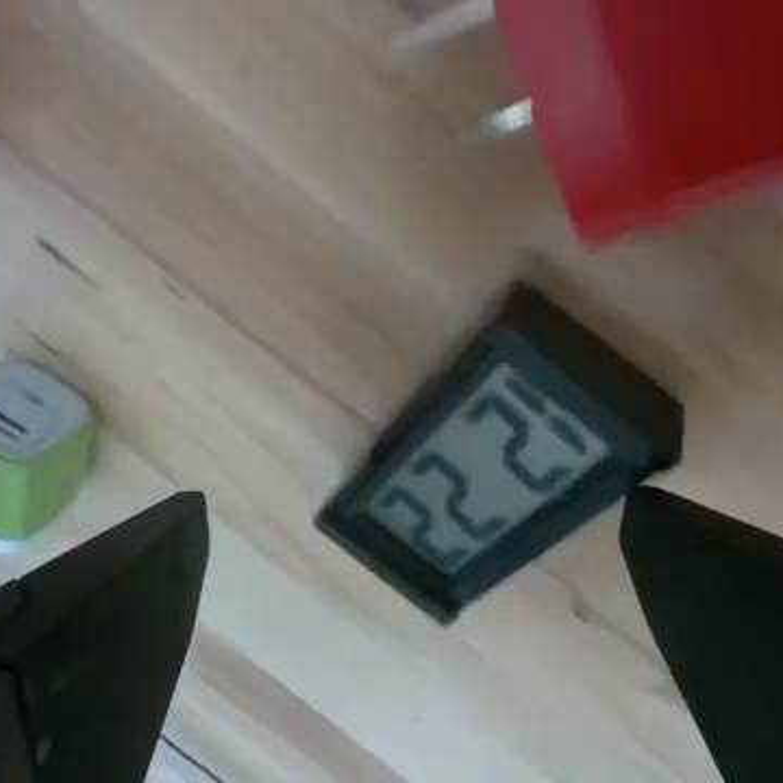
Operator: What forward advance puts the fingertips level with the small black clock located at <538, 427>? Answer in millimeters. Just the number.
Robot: 8
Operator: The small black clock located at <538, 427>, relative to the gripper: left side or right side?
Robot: right
